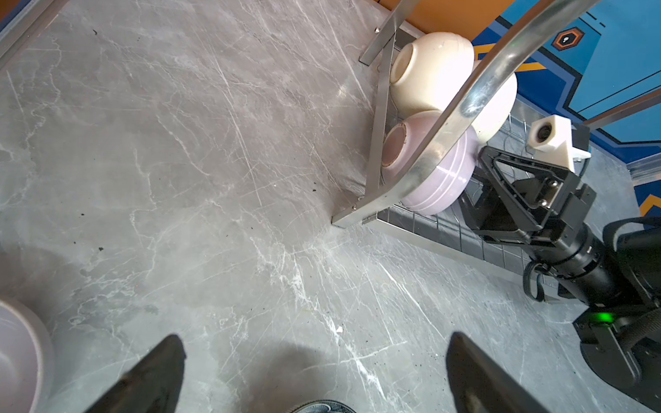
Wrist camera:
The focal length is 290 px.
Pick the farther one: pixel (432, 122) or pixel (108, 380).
pixel (432, 122)
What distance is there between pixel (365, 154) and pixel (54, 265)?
Looks like 13.8 inches.
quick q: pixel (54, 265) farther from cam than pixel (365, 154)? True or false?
false
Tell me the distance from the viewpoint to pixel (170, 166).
It's 11.8 inches away.
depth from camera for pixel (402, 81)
Estimated at 14.2 inches.
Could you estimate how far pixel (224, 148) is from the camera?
Close to 13.0 inches.
